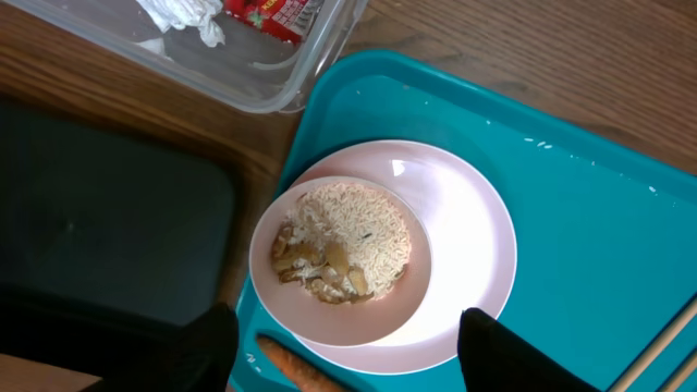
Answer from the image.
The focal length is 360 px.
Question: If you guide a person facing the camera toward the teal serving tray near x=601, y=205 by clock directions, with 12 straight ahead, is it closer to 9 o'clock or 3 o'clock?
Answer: 9 o'clock

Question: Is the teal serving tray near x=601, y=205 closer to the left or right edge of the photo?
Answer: right

